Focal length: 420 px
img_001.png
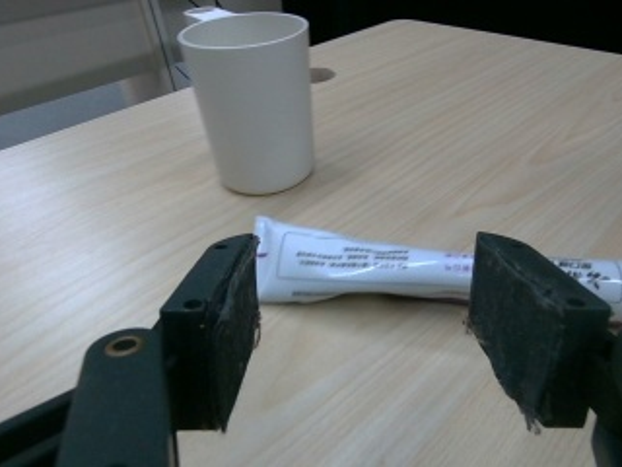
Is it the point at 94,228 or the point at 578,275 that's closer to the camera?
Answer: the point at 578,275
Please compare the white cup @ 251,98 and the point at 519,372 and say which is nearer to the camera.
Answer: the point at 519,372
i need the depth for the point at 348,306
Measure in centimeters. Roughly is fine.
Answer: 20 centimeters
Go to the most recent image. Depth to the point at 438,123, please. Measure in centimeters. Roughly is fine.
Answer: 34 centimeters
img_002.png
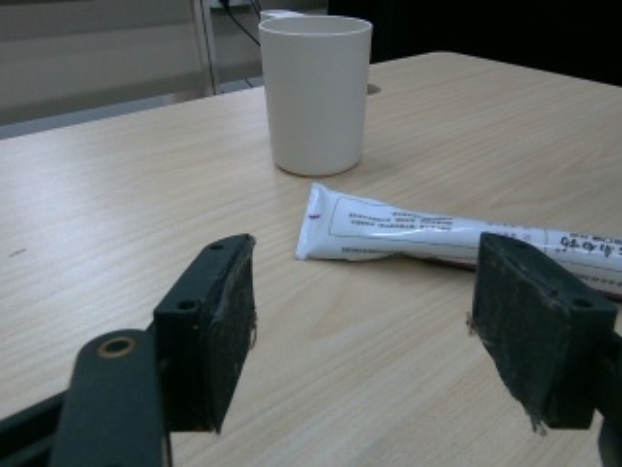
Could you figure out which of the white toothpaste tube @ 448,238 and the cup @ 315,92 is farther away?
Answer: the cup
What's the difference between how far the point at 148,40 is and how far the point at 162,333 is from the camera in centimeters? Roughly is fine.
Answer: 136 centimeters
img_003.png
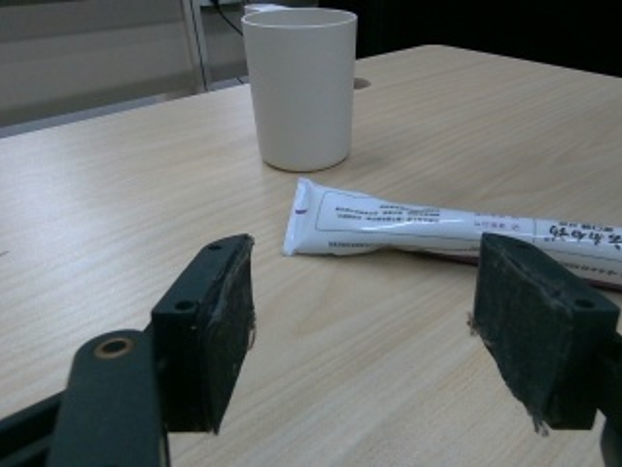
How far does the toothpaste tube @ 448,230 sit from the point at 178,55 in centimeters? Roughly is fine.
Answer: 156 centimeters
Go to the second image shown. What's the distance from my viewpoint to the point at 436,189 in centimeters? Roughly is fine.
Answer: 29 centimeters
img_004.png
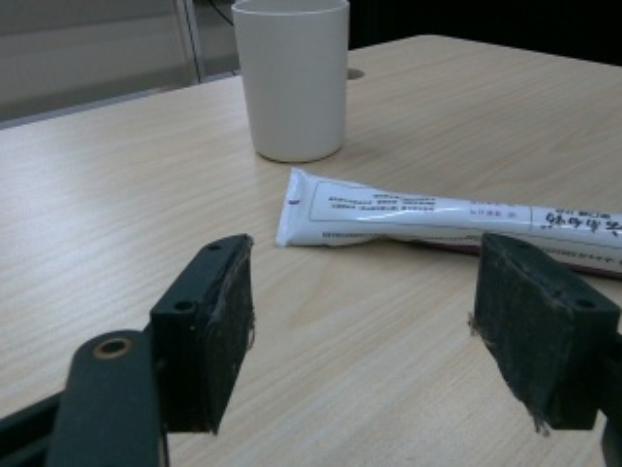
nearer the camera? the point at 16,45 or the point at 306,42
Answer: the point at 306,42
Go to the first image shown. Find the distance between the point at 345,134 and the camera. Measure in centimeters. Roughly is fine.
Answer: 34 centimeters
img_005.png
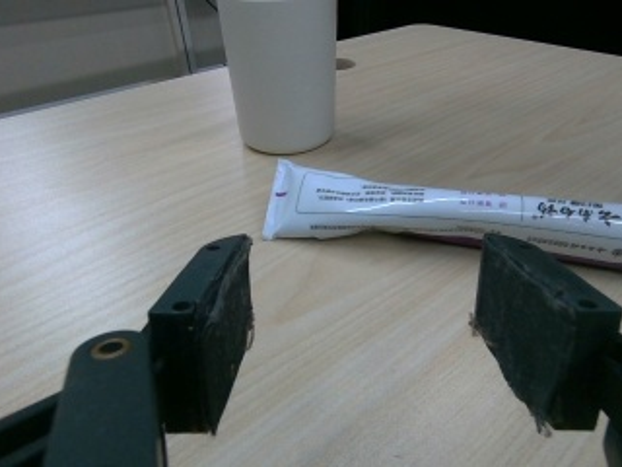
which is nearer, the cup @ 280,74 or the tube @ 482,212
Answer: the tube
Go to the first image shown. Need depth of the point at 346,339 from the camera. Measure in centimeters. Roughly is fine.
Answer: 19 centimeters
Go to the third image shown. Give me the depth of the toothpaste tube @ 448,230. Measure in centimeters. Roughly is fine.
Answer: 19 centimeters
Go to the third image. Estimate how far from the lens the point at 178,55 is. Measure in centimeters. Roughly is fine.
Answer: 151 centimeters
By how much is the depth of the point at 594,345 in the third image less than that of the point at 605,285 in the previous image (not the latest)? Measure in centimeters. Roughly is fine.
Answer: 12 centimeters
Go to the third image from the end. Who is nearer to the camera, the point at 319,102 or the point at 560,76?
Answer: the point at 319,102
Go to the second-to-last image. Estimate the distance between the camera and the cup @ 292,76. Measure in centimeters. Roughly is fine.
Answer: 26 centimeters
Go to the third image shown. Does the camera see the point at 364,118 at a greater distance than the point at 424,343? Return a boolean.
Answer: true
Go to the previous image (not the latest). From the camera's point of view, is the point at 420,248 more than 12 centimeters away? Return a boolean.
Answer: true
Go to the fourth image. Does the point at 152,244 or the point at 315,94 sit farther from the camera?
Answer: the point at 315,94
